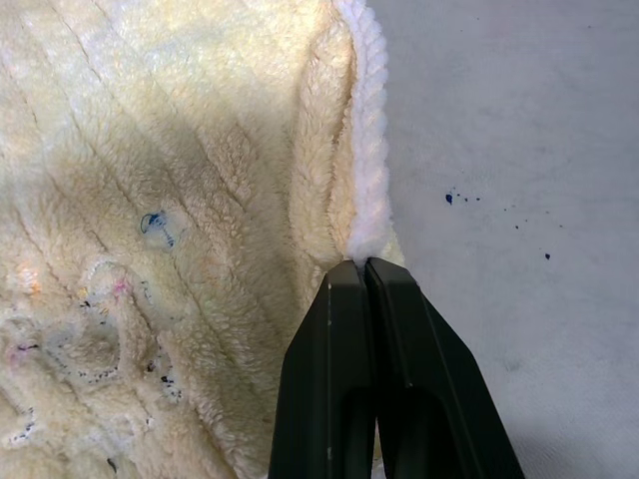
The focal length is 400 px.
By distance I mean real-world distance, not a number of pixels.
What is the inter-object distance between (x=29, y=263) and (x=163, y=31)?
79 millimetres

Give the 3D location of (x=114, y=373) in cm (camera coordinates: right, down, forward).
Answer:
(-4.8, 3.1, 9.2)

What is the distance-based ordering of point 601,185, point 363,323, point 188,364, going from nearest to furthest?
point 363,323 → point 188,364 → point 601,185

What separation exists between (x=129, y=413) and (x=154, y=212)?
0.050 m

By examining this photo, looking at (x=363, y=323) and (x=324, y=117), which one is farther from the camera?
(x=324, y=117)

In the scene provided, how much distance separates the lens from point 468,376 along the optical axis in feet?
0.204

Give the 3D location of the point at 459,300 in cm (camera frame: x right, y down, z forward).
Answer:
(4.2, 1.8, 11.8)

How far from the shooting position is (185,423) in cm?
8.9

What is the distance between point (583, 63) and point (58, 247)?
0.566 ft

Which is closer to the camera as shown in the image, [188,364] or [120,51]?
[188,364]

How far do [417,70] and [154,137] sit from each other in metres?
0.086

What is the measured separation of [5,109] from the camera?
117mm

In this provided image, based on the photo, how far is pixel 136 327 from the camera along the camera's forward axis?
9.4cm

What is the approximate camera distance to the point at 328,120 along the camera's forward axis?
10.8 centimetres

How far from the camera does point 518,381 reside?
0.112 m

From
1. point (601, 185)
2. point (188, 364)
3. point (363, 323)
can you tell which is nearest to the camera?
point (363, 323)

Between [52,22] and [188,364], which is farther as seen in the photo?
[52,22]

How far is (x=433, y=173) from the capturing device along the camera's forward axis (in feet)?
0.409

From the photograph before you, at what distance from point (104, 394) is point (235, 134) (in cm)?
7.4

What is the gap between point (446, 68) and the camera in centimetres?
13.2

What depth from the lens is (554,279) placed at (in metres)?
0.117

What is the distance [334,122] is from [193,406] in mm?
81

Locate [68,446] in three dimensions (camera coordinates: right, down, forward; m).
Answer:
(-0.058, 0.047, 0.089)
